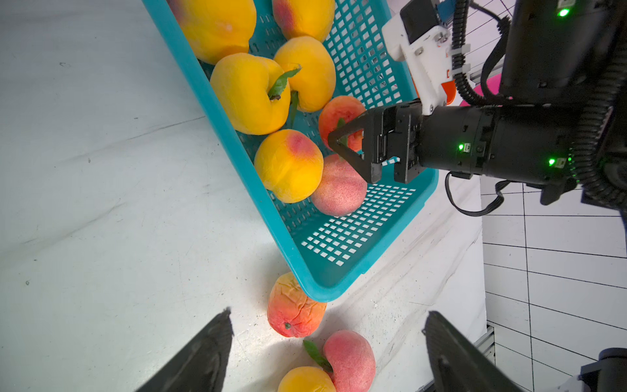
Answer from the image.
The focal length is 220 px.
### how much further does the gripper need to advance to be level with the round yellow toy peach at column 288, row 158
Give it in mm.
approx. 157 mm

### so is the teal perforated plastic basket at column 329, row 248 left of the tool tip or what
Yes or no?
no

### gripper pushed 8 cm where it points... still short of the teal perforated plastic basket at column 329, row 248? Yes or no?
yes

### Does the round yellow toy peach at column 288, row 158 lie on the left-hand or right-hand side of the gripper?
left

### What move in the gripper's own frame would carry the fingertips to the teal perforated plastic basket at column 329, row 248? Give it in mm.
10 mm to the right, then 80 mm down, then 143 mm forward

